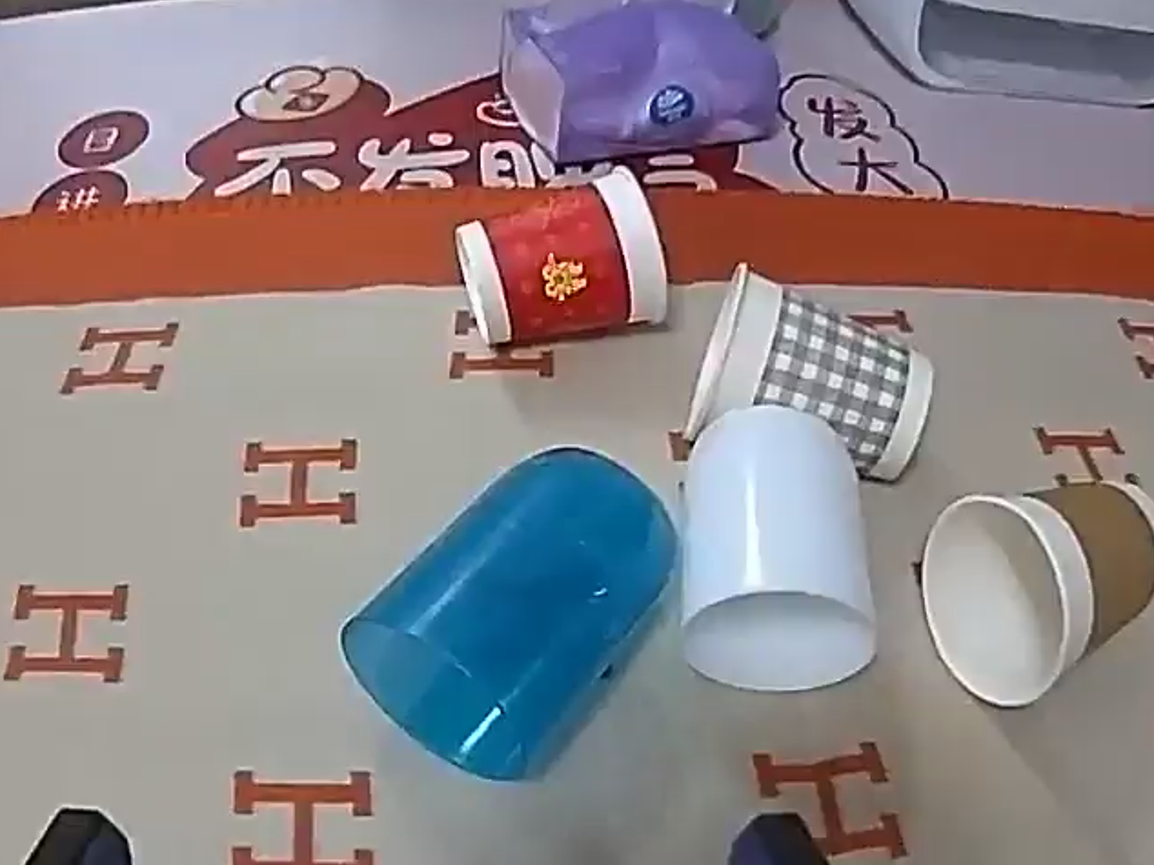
If the robot picked up the white plastic cup @ 781,609, it would carry it to the blue cup @ 486,651 by moving it to the left in the frame.
The answer for where the blue cup @ 486,651 is vertically in the image relative to the purple tissue pack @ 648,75 is down.
The white plastic cup @ 781,609, compared to the red paper cup @ 577,264, appears on the right side in the image.
Sliding the white plastic cup @ 781,609 over to the red paper cup @ 577,264 would move it in the image in this vertical direction: up.
the white plastic cup @ 781,609 is the destination; in depth from the camera, the purple tissue pack goes closer
Pushing the purple tissue pack to the blue cup @ 486,651 moves it, in depth from the camera, closer
